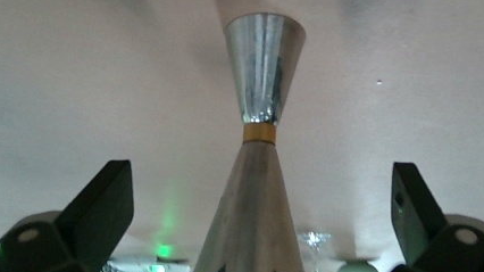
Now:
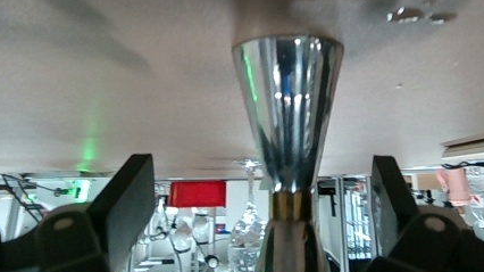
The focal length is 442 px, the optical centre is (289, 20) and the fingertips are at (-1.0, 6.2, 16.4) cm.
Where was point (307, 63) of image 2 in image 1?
[266, 27]
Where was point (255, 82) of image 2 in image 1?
[237, 55]
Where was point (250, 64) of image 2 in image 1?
[234, 42]
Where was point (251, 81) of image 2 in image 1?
[235, 56]
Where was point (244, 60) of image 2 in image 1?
[231, 41]
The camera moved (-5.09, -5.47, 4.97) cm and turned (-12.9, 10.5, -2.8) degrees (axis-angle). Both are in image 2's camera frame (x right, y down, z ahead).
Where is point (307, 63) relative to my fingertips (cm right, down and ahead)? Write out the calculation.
Match in image 1: (266, 27)
Lens distortion: small
With the camera's turn undone = (266, 27) rotated by (12.9, -10.5, 2.8) degrees = (183, -79)
Disparity in y = -79 - 63 = -142 px
Pixels from centre = -79 - 20 = -99 px
Depth = (focal length * move down - pixels from centre * move ahead) / disparity = (442 * (-5.47) - (-99) * 4.97) / (-142) = (-2417.74 - (-492.03)) / (-142) = -1925.71 / (-142) = 13.6 cm
Right of the camera = (x - centre x) * depth / focal length = (307 - 289) * 13.6 / 442 = 0.6 cm
Down from the camera = (y - centre y) * depth / focal length = (63 - 20) * 13.6 / 442 = 1.3 cm
Offset = (right, down, depth) - fingertips = (0.6, 1.3, 13.6) - (-1.0, 6.2, 16.4) = (1.6, -4.9, -2.8) cm
Between the fingers? no
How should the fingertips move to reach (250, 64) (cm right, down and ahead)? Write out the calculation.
Match in image 1: (234, 42)
Lens distortion: small
With the camera's turn undone = (234, 42) rotated by (12.9, -10.5, 2.8) degrees = (148, -65)
Disparity in y = -65 - 64 = -129 px
Pixels from centre = -65 - 20 = -85 px
Depth = (focal length * move down - pixels from centre * move ahead) / disparity = (442 * (-5.47) - (-85) * 4.97) / (-129) = (-2417.74 - (-422.45)) / (-129) = -1995.29 / (-129) = 15.5 cm
Right of the camera = (x - centre x) * depth / focal length = (250 - 289) * 15.5 / 442 = -1.4 cm
Down from the camera = (y - centre y) * depth / focal length = (64 - 20) * 15.5 / 442 = 1.5 cm
Offset = (right, down, depth) - fingertips = (-1.4, 1.5, 15.5) - (-1.0, 6.2, 16.4) = (-0.4, -4.7, -0.9) cm
Between the fingers? no
